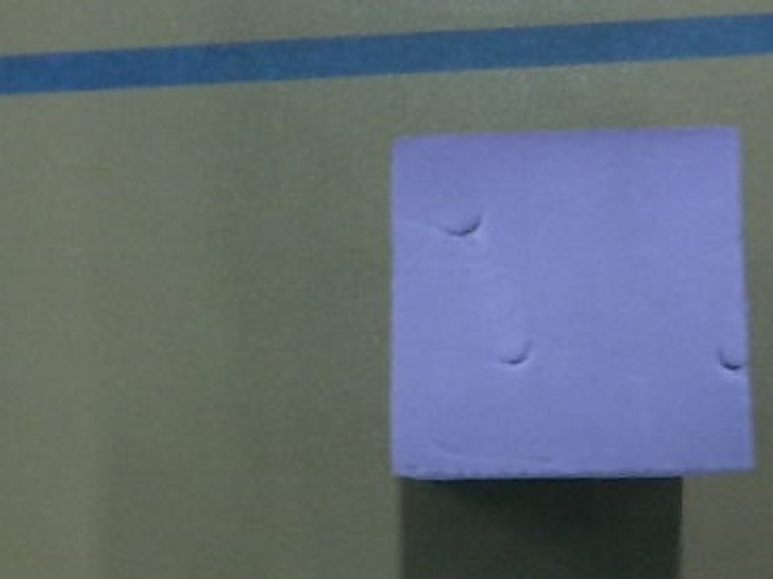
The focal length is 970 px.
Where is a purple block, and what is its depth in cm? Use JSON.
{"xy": [571, 311], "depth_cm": 16.7}
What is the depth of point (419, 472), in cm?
16.6
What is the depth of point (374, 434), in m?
0.23
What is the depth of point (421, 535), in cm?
22.3
